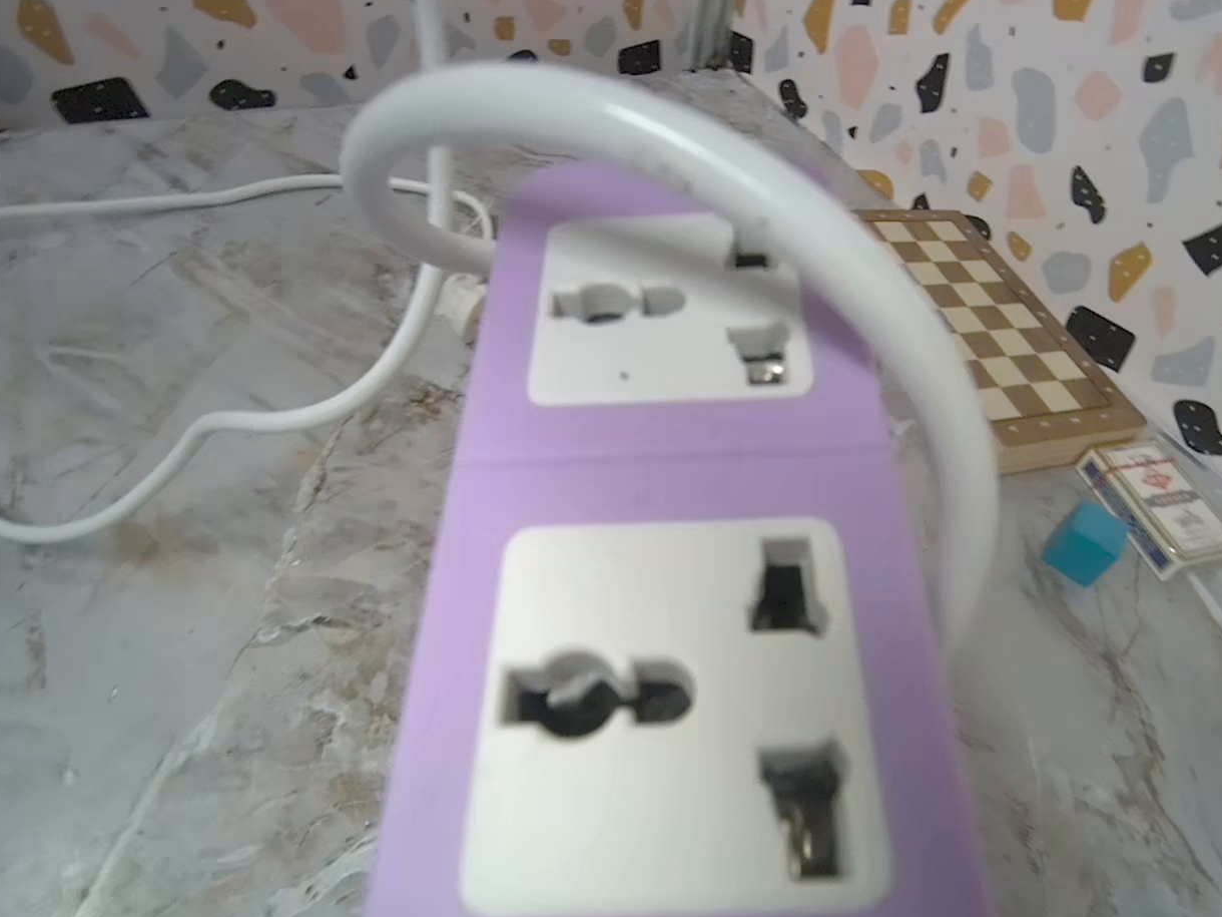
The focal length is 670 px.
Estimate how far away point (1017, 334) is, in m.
0.471
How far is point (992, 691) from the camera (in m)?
0.339
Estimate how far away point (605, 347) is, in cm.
8.2
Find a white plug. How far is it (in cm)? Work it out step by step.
Location: (674, 779)
Endpoints: (669, 523), (676, 914)
Apparent size = sqrt((676 - 669)**2 + (914 - 523)**2) = 391 px
True size ~ 3.3 cm
Distance = focal length * true size / apparent size = 670 * 3.3 / 391 = 5.7 cm
